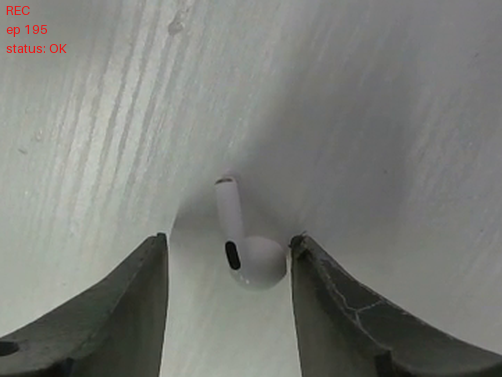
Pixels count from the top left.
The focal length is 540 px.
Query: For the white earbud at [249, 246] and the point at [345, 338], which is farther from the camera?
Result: the white earbud at [249, 246]
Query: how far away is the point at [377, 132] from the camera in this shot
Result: 14.1 centimetres
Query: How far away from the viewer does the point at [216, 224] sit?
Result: 15.5 centimetres
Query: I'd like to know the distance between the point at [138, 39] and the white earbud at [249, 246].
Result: 6.3 centimetres
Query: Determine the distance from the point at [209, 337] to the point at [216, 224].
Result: 3.8 centimetres
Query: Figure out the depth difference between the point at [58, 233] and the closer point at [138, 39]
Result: 2.2 centimetres
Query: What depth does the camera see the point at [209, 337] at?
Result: 16.8 centimetres
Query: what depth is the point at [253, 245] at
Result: 15.2 centimetres
